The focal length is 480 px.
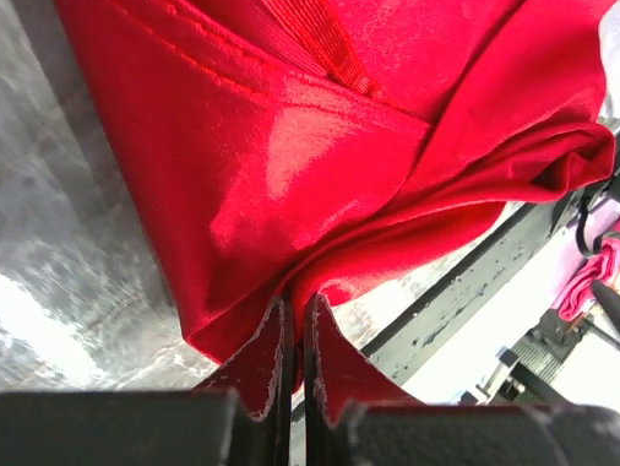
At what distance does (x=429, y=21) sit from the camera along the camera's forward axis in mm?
143

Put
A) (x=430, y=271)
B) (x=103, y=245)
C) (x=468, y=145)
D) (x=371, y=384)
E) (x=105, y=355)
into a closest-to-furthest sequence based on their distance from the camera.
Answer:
(x=371, y=384) → (x=103, y=245) → (x=105, y=355) → (x=468, y=145) → (x=430, y=271)

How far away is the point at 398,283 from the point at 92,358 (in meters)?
0.172

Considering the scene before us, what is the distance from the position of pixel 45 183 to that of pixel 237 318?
0.233 ft

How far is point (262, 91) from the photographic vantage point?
4.42 inches

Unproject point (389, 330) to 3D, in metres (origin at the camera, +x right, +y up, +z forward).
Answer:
(0.051, -0.063, 0.308)

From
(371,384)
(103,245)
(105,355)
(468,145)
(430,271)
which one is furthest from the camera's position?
(430,271)

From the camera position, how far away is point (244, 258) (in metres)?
0.136

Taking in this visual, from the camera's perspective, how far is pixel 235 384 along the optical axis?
0.079 meters

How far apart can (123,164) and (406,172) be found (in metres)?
0.103

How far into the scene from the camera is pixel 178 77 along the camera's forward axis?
95mm

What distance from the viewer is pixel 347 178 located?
0.495ft

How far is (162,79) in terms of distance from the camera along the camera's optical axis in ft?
0.306

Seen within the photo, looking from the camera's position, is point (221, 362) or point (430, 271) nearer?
point (221, 362)

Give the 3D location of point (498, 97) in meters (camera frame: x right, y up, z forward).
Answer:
(0.072, 0.052, 0.185)

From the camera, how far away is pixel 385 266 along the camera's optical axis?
0.563ft

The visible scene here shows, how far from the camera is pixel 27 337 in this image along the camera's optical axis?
108 millimetres

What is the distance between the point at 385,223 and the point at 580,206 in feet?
1.193

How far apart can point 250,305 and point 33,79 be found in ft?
0.287

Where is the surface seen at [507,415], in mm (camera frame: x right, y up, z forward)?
(14, -12, 32)

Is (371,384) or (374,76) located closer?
(371,384)

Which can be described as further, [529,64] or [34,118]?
[529,64]

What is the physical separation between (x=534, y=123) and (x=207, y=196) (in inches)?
5.85
